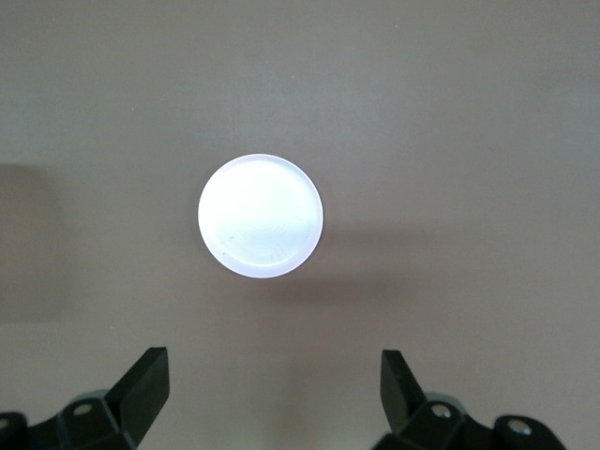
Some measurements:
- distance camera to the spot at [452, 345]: 580 mm
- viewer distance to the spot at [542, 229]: 545 mm
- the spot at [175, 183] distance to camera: 550 mm
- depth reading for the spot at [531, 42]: 502 mm
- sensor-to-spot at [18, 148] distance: 547 mm
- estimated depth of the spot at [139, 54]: 520 mm
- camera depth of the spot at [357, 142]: 532 mm
